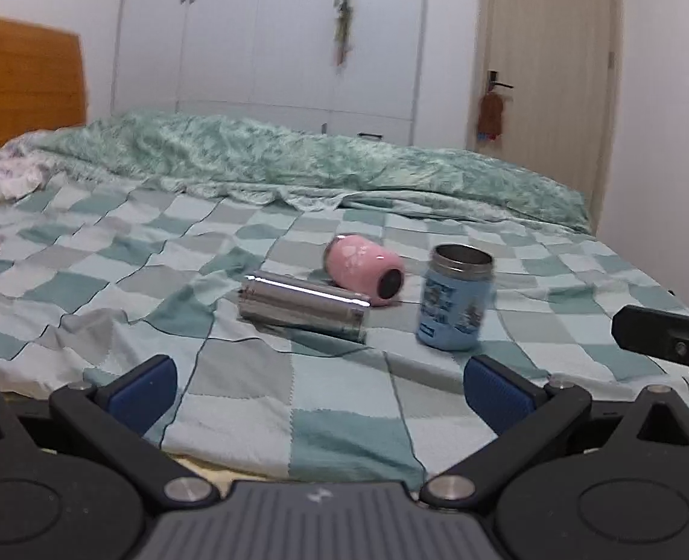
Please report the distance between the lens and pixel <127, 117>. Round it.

~130cm

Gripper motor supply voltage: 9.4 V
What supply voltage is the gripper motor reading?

The gripper motor supply voltage reads 9.4 V.

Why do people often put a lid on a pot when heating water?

A lid keeps heat and steam in, so the water boils sooner.

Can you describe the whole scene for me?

Three cup-like containers rest on a bed with a checked cover: a shiny silver one and a pink one lying on their sides, and a blue one standing upright. A green patterned quilt is bunched up behind them, with white cupboards and a door at the back of the room. Dark gripper parts fill the bottom of the view.

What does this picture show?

It shows a robot gripper in front of a bed where silver, pink and blue cup-like containers are sitting on a checked cover.

